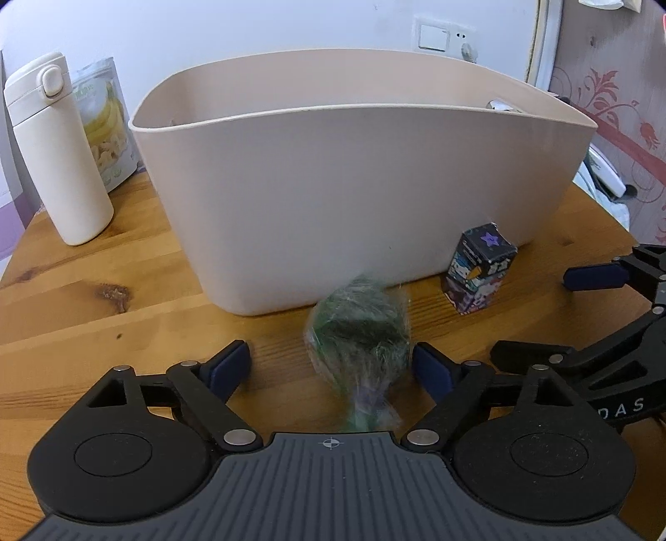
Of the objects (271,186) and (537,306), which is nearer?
(271,186)

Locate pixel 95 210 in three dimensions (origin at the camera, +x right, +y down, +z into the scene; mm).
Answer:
(-216, -58, 220)

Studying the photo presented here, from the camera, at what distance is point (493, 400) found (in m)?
0.085

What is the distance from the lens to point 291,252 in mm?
133

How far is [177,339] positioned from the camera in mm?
164

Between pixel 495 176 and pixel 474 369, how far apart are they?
0.093m

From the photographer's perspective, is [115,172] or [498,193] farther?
[115,172]

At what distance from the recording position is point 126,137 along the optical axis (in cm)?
28.9

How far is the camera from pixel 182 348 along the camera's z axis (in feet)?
0.527

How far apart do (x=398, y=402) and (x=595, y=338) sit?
0.160m

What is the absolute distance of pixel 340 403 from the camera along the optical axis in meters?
0.143

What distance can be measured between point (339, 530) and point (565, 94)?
0.925 m

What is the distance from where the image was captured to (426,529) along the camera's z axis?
0.118 feet

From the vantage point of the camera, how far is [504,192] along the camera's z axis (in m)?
0.144

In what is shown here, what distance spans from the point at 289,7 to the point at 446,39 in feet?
1.092

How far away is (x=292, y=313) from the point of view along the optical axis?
17.8 cm

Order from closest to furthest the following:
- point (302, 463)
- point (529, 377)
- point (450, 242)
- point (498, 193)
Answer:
point (302, 463)
point (529, 377)
point (498, 193)
point (450, 242)

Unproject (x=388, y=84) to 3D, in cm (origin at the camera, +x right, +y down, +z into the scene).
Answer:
(5.8, -19.2, 27.1)

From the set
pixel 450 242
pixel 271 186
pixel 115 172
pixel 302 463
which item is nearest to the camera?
pixel 302 463

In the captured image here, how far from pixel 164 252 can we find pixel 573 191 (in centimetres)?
46.4

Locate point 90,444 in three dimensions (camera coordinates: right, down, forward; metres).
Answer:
(-0.055, 0.039, 0.046)

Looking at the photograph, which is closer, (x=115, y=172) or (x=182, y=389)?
(x=182, y=389)

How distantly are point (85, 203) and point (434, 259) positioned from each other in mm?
285
